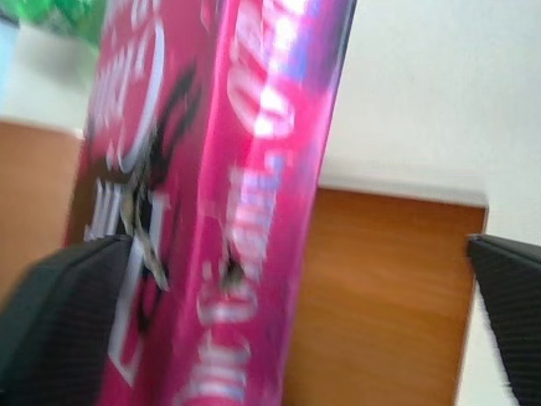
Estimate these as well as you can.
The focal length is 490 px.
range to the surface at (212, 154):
9 cm
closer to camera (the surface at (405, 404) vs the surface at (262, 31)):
The surface at (262, 31)
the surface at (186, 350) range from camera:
8 cm
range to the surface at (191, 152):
9 cm
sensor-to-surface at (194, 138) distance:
9 cm
